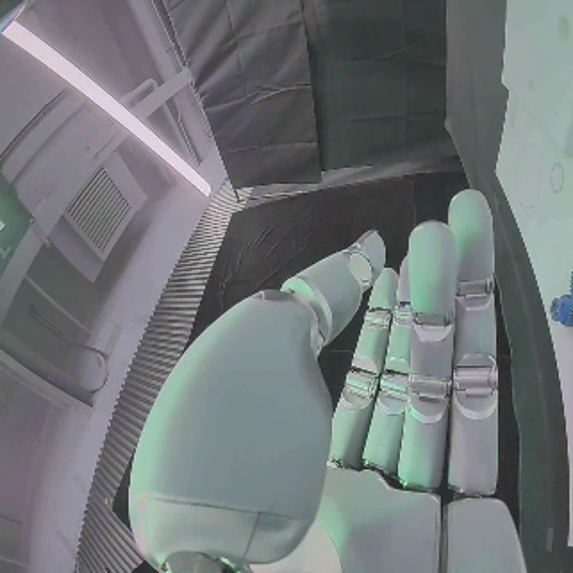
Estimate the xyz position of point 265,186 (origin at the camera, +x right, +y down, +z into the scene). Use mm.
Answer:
(-141, -514, 1528)

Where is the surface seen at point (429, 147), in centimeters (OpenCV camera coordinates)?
(62.8, -52.9, 93.2)

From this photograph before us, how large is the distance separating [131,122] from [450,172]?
1.719 meters

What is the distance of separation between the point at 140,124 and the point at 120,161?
597mm

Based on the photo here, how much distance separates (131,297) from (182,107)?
73.47 inches

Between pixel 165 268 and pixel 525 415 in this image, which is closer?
pixel 525 415

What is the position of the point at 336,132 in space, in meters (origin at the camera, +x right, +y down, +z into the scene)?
(0.223, -0.590, 1.070)

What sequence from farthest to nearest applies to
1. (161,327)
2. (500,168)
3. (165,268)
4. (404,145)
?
(165,268) → (161,327) → (404,145) → (500,168)

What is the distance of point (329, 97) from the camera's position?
3.168 ft

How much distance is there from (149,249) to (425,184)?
1.838 m

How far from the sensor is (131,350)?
1.212 meters

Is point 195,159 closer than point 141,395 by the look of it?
No

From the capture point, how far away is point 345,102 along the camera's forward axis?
3.138 feet

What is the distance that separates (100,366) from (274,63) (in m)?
1.564

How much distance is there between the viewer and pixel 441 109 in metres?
0.805

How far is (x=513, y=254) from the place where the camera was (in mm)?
228

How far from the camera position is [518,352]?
8.10 inches

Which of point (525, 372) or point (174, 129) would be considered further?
point (174, 129)

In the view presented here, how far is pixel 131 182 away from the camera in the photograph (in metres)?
1.778

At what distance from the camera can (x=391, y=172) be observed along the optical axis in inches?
41.98

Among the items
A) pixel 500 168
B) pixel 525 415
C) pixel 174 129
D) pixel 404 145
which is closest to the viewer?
pixel 525 415

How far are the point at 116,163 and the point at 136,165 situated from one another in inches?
9.03

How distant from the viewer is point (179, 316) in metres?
1.215
